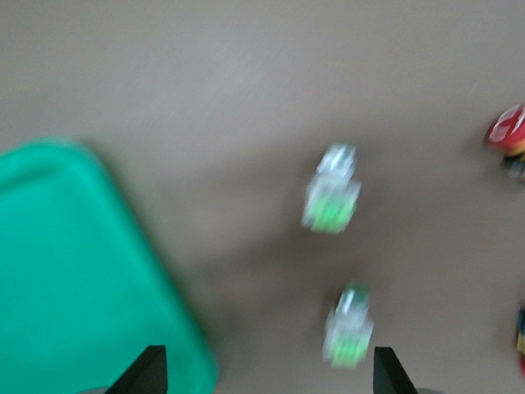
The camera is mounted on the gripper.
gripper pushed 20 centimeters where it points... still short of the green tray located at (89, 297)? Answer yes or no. No.
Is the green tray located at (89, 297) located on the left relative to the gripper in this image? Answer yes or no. Yes.
